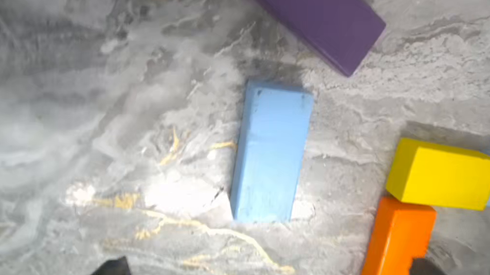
To fit around the light blue block at 278,107, the fingers should spread 30 mm.
The actual length of the light blue block at 278,107 is close to 62 mm.
Looking at the yellow block at 444,176 and the light blue block at 278,107, the camera sits closer to the light blue block.
